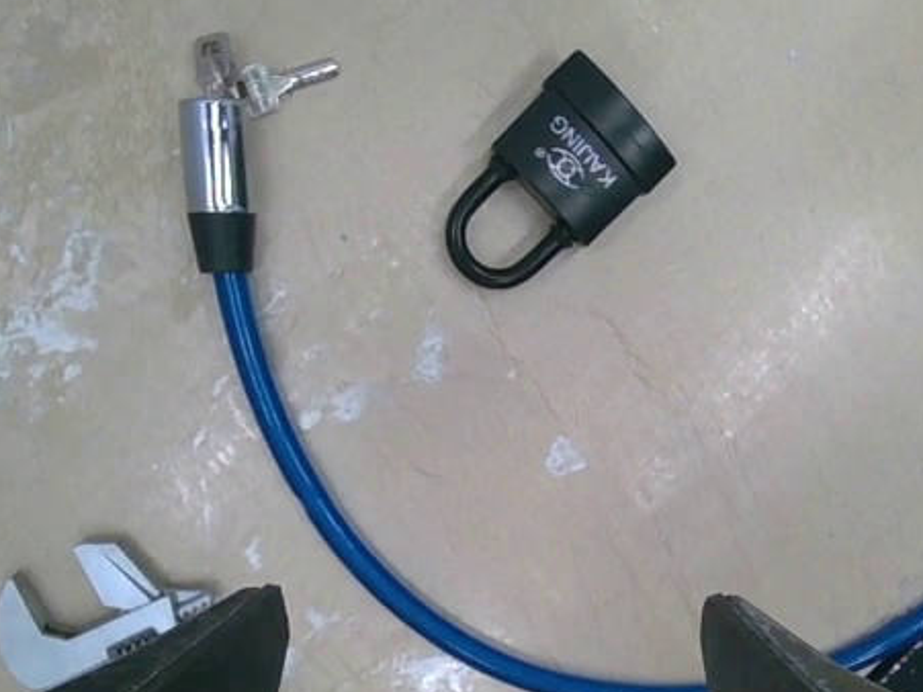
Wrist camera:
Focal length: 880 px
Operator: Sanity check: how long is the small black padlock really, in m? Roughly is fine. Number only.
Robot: 0.09
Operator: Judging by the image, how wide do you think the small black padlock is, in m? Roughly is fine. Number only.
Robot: 0.05
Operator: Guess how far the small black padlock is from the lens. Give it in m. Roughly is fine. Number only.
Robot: 0.33
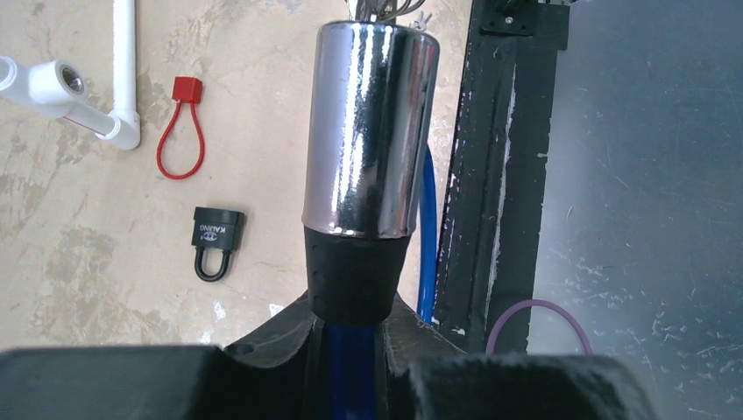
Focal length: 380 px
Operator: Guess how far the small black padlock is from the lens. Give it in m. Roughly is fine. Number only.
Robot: 0.45
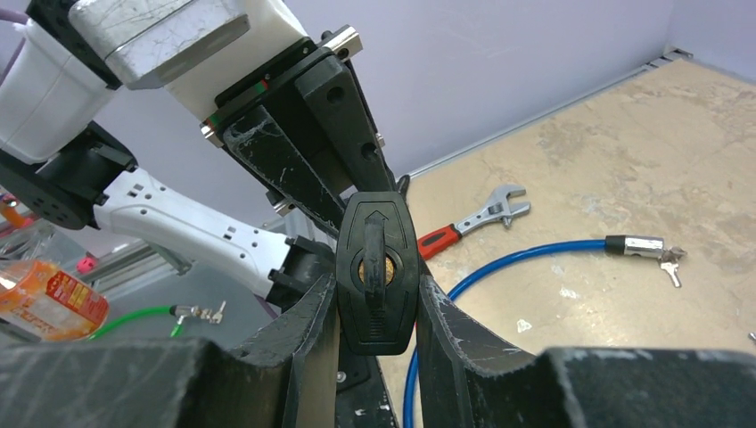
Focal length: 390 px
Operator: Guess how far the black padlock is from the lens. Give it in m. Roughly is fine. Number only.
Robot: 0.12
